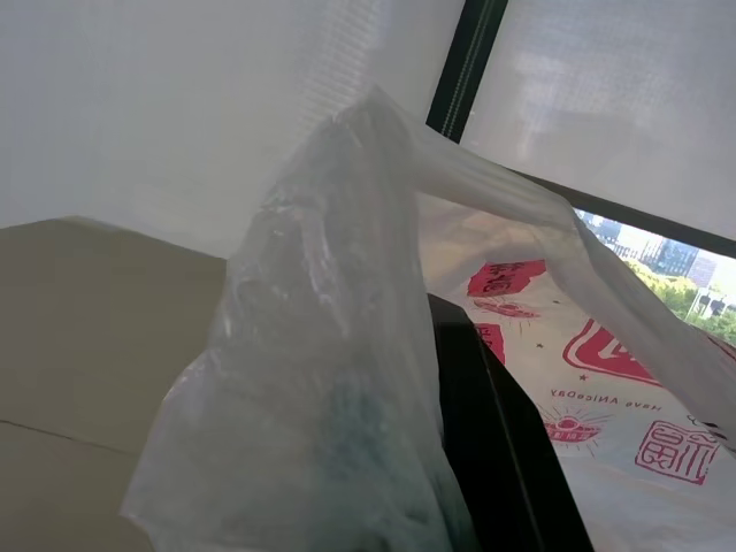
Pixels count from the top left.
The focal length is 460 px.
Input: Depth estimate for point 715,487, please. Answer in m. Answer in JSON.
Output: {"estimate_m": 0.133}
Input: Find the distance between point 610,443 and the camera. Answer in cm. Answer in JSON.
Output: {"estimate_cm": 14.4}
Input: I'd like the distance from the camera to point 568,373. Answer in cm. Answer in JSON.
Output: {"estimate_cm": 14.3}
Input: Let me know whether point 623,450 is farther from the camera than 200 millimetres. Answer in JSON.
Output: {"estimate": false}
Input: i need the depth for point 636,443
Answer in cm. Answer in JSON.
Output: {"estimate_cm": 14.2}
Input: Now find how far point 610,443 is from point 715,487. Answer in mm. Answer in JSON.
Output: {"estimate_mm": 29}
